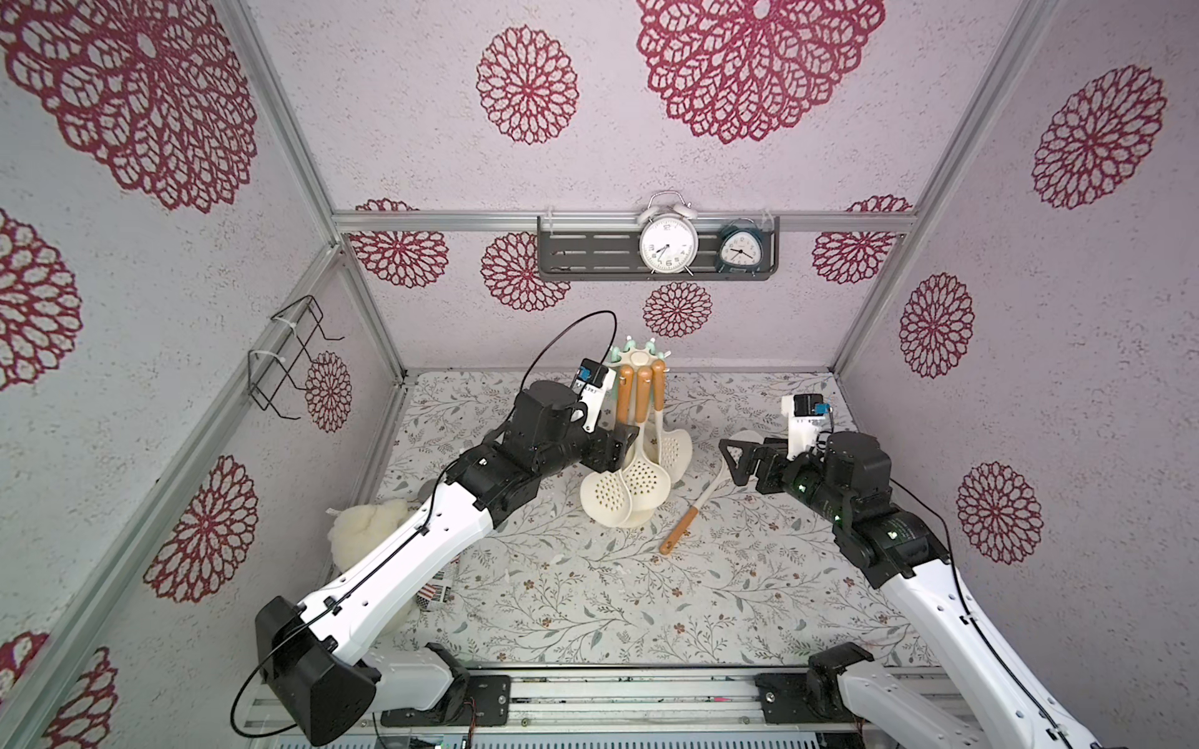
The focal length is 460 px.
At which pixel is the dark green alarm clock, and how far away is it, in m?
(742, 249), 0.915 m
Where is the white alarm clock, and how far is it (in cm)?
(669, 239), 88.9 cm
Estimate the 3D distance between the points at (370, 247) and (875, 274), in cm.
113.3
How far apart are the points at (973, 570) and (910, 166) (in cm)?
76.4
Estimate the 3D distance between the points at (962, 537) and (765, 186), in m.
0.765
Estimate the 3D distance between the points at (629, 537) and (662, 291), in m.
0.576
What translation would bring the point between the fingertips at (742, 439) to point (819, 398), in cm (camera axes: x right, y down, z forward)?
7.0, -6.1, -10.8
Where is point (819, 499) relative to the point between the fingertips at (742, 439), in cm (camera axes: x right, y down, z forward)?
5.3, 6.8, -14.4
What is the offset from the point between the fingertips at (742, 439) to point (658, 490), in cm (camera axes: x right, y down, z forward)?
-11.2, 10.6, 15.4
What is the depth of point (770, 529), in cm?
95.3
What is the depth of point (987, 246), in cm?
80.8
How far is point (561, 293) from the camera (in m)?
1.109
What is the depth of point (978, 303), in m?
0.830
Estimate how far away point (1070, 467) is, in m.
0.671
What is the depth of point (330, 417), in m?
0.979
